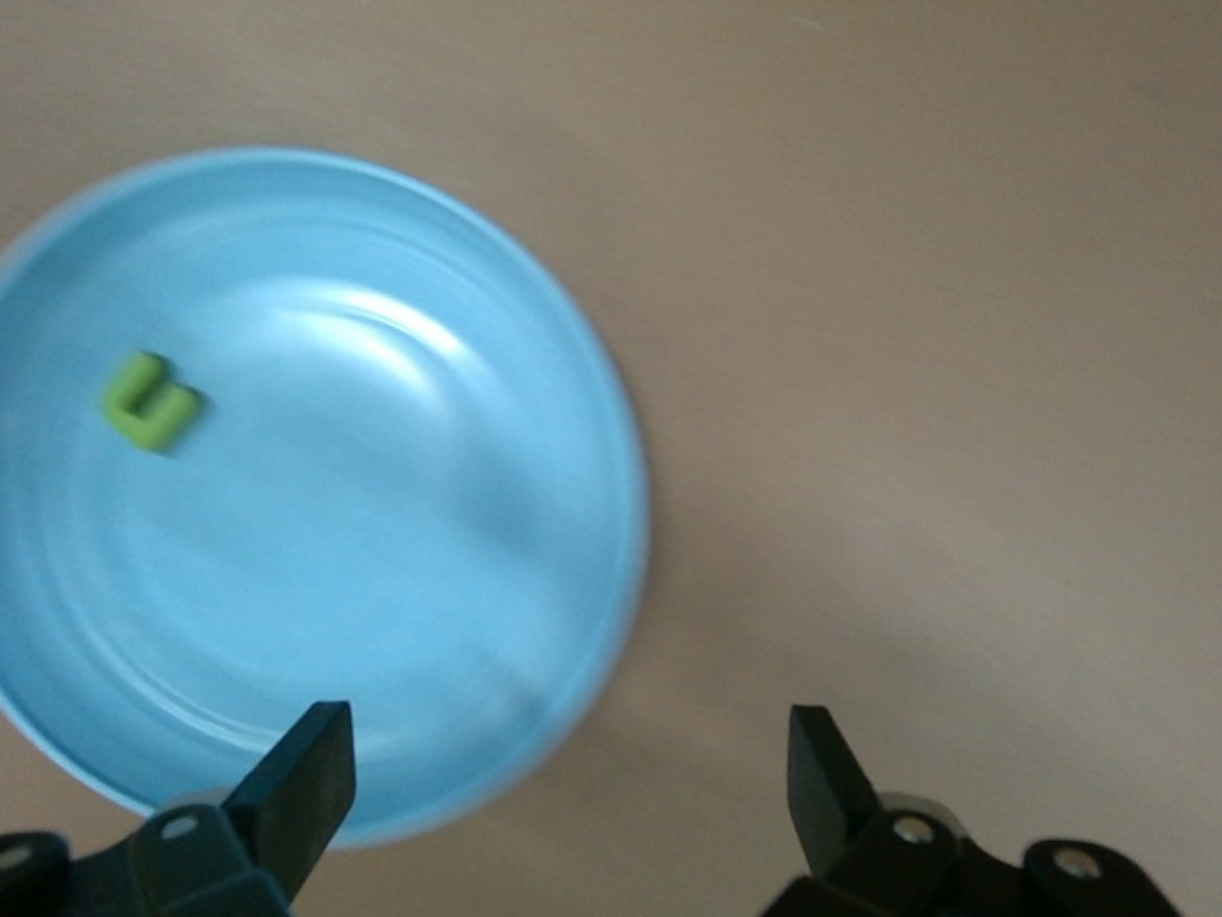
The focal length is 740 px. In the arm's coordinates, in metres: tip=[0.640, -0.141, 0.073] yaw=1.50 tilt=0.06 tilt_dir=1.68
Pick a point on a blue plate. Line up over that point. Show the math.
Blue plate: pixel (392, 524)
Spot straight below the gripper: (571, 660)
Offset right in the image ≈ -0.054 m
Offset up in the image ≈ 0.040 m
Image right, in the arm's axes = (cos(yaw), sin(yaw)) = (cos(1.50), sin(1.50)) = (0.071, 0.997)
Image up, in the arm's axes = (-sin(yaw), cos(yaw)) = (-0.997, 0.071)
Move = offset right × image right + offset up × image up = -0.054 × (0.071, 0.997) + 0.040 × (-0.997, 0.071) = (-0.044, -0.051) m
Target = tip + move = (0.640, -0.141) + (-0.044, -0.051) = (0.596, -0.192) m
Length of the move = √((-0.044)² + (-0.051)²) = 0.067 m
Lined up before moving (within 0.02 m)? 0.067 ≥ 0.02, so no
